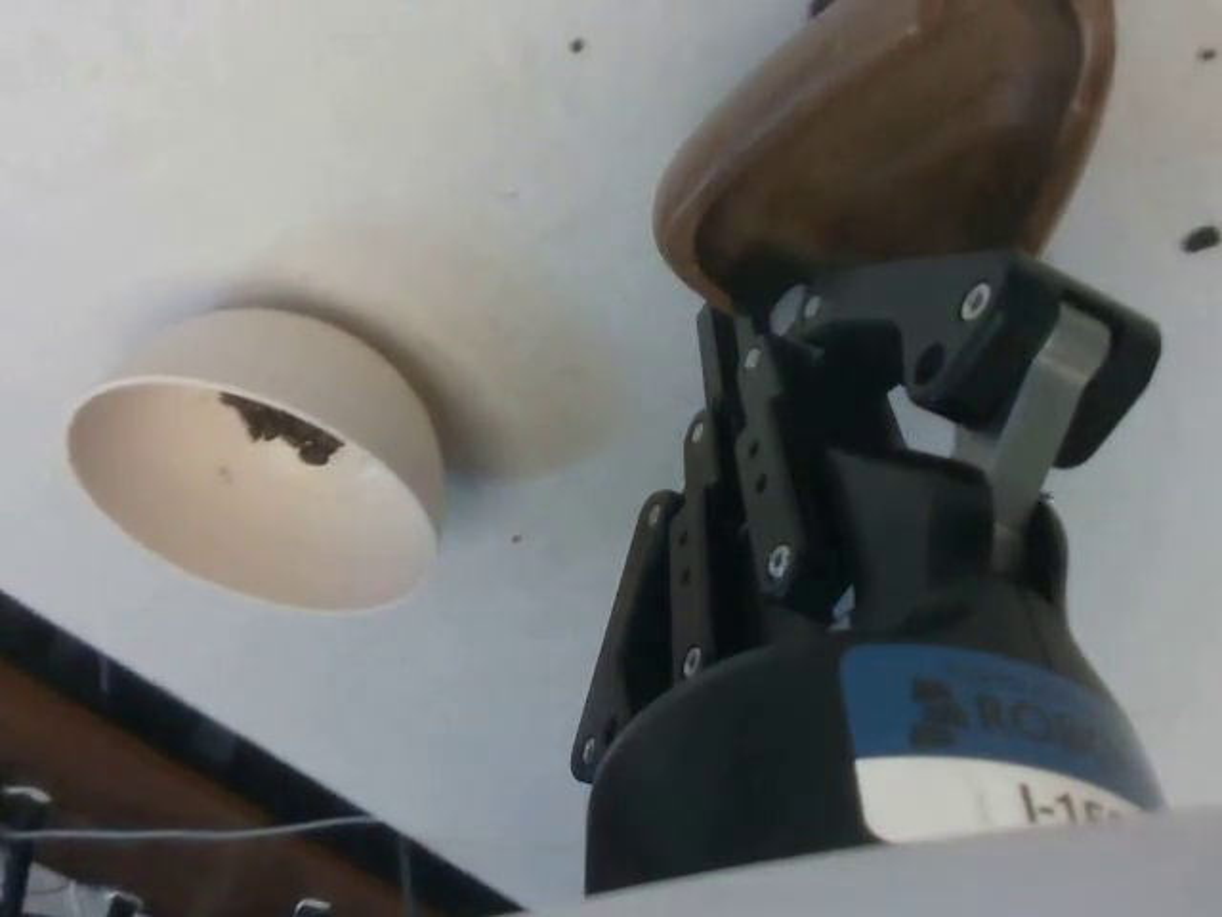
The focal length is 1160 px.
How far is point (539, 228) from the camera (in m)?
0.324
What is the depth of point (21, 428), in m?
0.460
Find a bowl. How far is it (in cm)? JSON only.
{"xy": [258, 465], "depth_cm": 41.8}
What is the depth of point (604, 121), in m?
0.291
